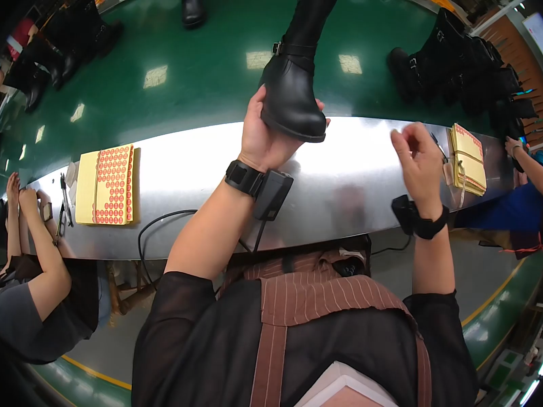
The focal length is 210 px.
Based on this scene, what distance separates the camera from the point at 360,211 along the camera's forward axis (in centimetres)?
44.8

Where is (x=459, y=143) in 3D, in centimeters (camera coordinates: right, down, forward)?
(52.8, -17.0, 38.6)

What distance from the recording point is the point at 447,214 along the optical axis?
22.7cm

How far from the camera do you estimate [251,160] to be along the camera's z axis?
27.6cm

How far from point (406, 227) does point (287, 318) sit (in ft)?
0.812

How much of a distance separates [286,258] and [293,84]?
315 millimetres

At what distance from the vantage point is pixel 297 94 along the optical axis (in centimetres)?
24.0

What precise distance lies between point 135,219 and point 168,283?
0.535 ft

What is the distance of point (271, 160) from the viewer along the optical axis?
282mm

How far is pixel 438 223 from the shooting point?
0.231 metres

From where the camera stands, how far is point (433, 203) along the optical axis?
221 mm

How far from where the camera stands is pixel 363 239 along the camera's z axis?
0.535 metres

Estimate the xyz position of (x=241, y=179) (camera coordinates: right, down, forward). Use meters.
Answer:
(-0.040, -0.031, 0.275)

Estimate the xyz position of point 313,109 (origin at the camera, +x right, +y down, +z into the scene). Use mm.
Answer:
(51, -116, 236)

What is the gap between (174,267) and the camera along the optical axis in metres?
0.287
